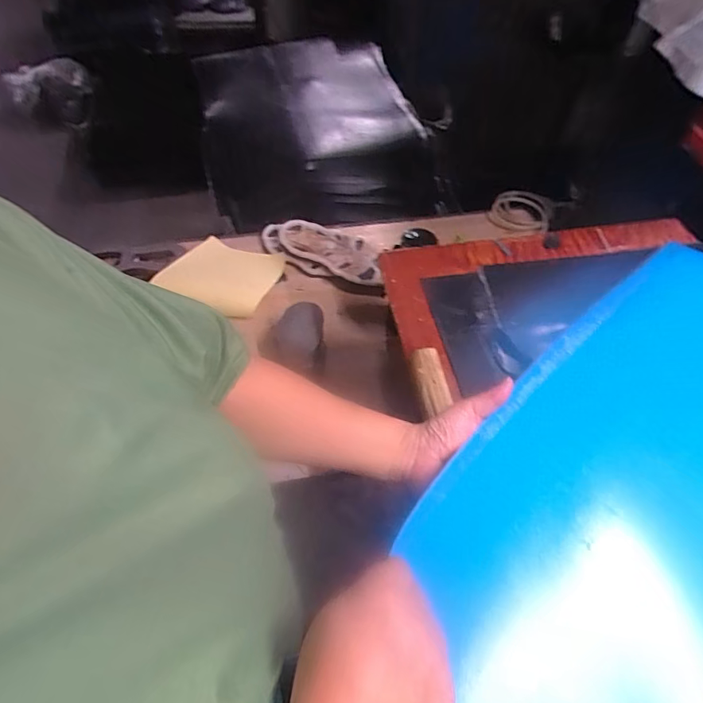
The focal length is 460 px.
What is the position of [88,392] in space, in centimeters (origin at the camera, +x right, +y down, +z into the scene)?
(-13.5, 2.1, 23.6)

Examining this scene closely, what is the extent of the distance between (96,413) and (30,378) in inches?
1.36

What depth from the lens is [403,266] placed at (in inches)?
26.95

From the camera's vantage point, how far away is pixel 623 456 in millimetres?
471

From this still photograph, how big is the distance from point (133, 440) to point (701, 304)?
26.10 inches

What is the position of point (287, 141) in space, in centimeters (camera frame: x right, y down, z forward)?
(-17.4, -56.9, 124.8)

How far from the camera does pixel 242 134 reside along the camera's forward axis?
52.61 inches

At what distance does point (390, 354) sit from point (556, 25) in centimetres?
85.8

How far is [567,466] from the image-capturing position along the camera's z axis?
45.0 centimetres

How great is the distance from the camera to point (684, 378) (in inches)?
20.76

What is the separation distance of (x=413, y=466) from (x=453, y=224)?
2.948 ft

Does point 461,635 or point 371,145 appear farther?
point 371,145

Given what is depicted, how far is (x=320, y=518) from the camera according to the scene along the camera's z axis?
1119 millimetres

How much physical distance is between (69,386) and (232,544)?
121 millimetres

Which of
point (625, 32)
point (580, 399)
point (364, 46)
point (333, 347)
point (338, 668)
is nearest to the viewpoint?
point (338, 668)

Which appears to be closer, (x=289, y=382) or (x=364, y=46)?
(x=289, y=382)

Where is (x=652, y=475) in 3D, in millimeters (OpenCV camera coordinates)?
(306, 126, 466)

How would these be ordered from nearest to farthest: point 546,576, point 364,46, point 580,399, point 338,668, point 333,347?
1. point 338,668
2. point 546,576
3. point 580,399
4. point 333,347
5. point 364,46

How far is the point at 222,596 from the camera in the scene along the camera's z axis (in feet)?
0.786

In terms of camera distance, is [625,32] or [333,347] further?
[625,32]

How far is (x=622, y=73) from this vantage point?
1183 mm

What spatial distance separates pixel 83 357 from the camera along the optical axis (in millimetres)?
243

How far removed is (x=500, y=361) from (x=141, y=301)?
429mm
